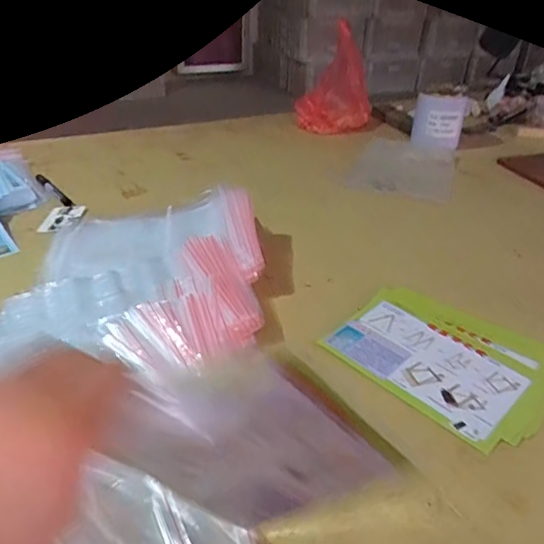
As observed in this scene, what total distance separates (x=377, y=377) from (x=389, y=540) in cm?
17.2

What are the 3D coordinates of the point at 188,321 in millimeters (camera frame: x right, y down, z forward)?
(-92, 55, 566)

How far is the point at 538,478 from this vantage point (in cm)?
44.9

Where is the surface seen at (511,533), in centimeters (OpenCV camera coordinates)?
(19.1, 20.9, 40.9)

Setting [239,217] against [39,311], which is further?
[239,217]

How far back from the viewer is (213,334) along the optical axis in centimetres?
55.3

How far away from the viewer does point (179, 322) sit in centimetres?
56.3

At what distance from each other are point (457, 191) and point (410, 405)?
0.55 m

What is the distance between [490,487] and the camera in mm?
440

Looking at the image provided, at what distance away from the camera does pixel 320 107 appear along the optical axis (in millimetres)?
1241

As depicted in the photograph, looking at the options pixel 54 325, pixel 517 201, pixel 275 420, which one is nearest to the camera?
pixel 275 420

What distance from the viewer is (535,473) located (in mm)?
452

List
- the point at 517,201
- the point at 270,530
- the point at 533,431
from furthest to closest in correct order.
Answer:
the point at 517,201, the point at 533,431, the point at 270,530

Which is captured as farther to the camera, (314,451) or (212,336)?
(212,336)

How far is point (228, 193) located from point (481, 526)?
51.2cm

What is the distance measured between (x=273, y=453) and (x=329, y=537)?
0.454 ft

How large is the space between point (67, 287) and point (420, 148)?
0.79 m

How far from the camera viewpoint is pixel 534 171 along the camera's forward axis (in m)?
1.08

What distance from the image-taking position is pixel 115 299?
0.60 meters

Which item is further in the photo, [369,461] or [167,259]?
[167,259]

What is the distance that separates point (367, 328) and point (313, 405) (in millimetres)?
331

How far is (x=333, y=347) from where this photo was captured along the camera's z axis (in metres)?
0.58

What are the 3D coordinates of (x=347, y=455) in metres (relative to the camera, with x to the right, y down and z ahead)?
(0.046, 0.112, 0.315)
